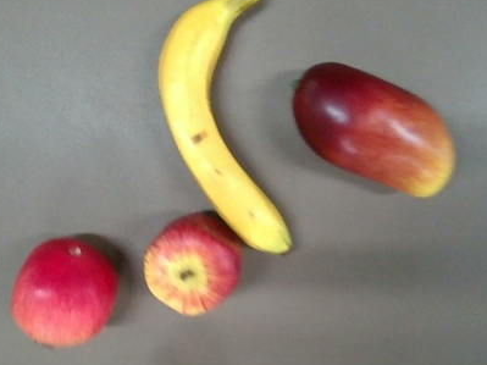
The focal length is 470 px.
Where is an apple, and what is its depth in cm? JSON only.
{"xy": [194, 263], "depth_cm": 32.1}
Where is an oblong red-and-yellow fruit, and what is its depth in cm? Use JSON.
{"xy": [374, 128], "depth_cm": 29.8}
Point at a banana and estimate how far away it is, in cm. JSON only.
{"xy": [214, 126], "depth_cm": 33.0}
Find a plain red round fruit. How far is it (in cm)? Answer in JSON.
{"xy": [64, 292], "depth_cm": 32.7}
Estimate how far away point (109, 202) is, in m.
0.377
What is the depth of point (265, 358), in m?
0.400
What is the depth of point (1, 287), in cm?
39.9
